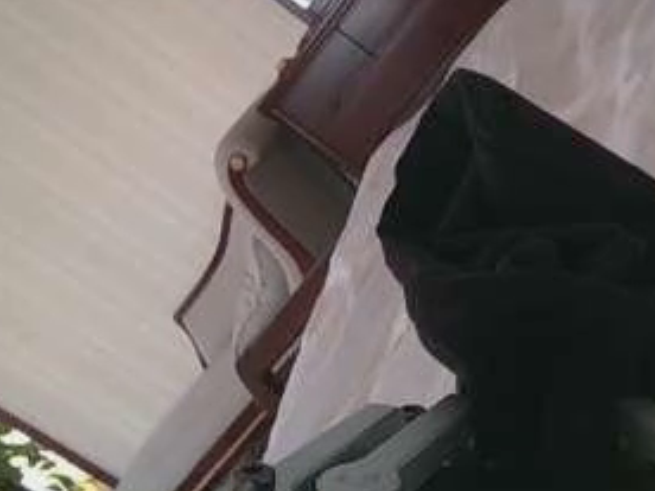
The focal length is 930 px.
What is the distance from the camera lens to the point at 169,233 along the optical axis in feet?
13.331

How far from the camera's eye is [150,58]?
3.757 metres

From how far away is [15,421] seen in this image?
4561 mm

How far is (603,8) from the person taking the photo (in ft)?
3.099

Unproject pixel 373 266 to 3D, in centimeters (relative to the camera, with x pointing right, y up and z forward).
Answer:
(5.8, -2.5, 112.2)

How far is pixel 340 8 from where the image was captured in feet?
10.032

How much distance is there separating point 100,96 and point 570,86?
10.583 feet

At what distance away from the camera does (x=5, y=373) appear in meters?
4.474

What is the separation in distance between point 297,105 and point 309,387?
7.559 feet

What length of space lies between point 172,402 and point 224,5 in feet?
5.984

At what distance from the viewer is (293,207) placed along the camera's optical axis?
3.250 meters

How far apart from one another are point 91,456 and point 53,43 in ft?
6.323

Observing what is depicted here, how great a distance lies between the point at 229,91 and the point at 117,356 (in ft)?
4.433

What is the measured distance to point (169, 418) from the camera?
13.556 ft

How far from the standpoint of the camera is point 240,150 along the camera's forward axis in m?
3.073

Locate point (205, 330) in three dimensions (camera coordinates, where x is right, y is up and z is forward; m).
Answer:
(-0.489, -0.349, 4.042)

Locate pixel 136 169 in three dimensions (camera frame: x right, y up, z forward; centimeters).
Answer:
(-76.3, 31.7, 396.6)
